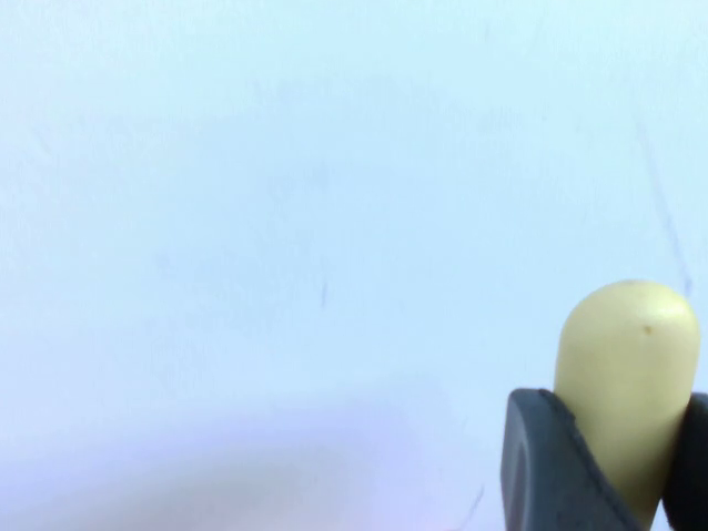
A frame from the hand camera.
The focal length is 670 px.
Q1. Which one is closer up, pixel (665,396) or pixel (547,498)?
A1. pixel (547,498)

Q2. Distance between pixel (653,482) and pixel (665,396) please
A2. 17 mm

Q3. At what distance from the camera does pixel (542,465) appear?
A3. 85 mm

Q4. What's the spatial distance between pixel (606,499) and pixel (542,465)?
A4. 9 mm

